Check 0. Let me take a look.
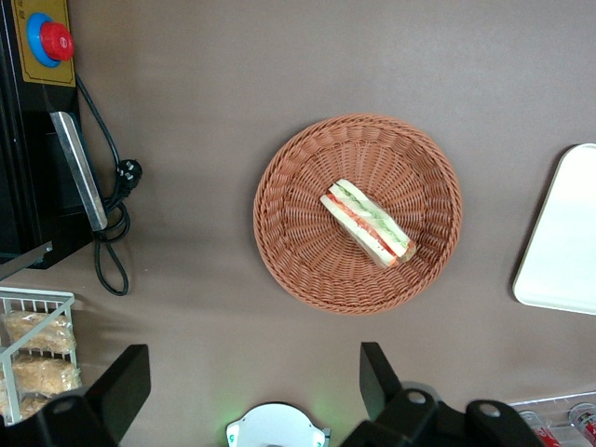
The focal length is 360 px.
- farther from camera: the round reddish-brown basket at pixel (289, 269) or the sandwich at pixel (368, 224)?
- It would be the round reddish-brown basket.
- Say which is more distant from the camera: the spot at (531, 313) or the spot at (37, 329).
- The farther one is the spot at (531, 313).
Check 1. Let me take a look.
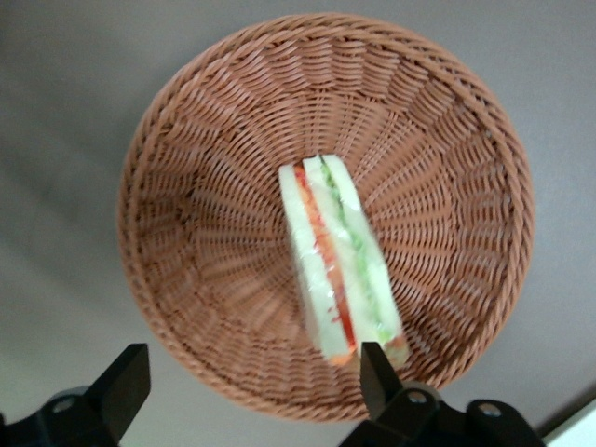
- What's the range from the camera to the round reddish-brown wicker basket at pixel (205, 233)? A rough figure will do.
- The round reddish-brown wicker basket at pixel (205, 233) sits about 0.30 m away.
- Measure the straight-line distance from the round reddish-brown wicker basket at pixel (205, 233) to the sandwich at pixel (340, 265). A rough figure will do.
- roughly 0.14 m
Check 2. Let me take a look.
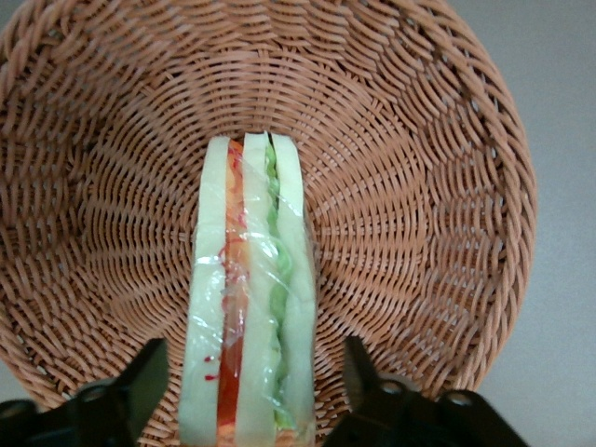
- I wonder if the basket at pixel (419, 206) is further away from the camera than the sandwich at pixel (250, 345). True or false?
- True
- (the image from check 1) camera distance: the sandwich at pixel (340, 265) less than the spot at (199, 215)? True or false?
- True
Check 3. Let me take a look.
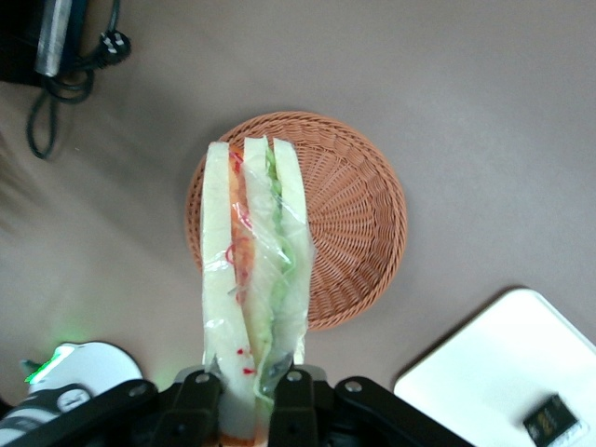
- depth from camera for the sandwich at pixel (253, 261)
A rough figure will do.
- Roughly 0.12 m.
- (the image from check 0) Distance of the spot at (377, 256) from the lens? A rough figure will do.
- I'd say 0.46 m.
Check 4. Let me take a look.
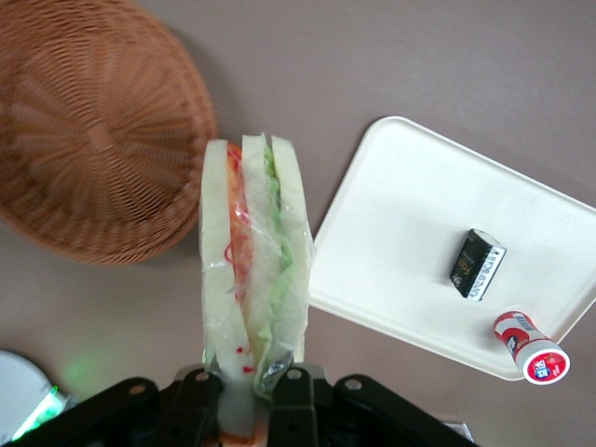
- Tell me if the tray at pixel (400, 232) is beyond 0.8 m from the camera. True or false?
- False
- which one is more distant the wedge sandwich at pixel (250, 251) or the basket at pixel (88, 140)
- Probably the basket.
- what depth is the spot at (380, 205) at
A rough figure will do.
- About 0.45 m from the camera.
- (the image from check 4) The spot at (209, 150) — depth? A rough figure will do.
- Roughly 0.14 m.
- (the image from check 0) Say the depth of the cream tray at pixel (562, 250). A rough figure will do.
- It's about 0.58 m away.
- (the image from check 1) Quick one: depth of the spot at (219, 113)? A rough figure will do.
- I'd say 0.27 m.
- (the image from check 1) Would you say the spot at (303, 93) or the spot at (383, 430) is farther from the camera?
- The spot at (303, 93) sits farther back.
